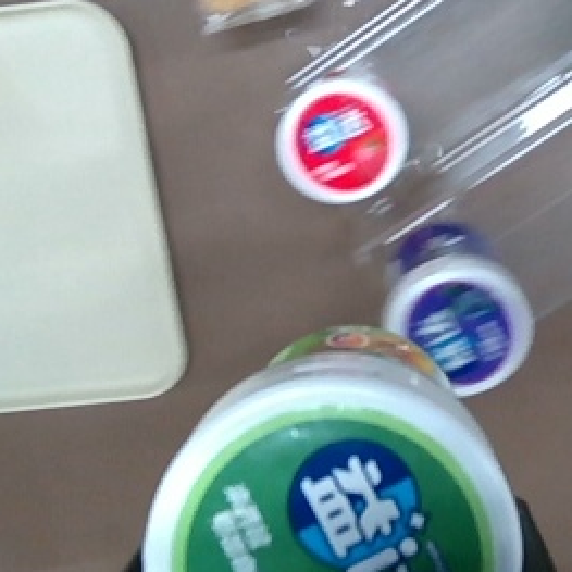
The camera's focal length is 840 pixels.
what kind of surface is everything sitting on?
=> Everything is on a plain brown surface, like a tabletop.
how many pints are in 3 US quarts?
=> 6 pints
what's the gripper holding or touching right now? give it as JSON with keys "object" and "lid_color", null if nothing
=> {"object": "round container", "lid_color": "green"}
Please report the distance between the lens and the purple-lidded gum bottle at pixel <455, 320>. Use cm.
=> It's about 32.7 centimetres away.
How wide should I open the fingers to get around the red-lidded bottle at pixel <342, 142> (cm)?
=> Something like 5.7 centimetres.
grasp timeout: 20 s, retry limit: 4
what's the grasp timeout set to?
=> The grasp timeout is set to 20 s.
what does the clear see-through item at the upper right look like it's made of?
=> Clear plastic
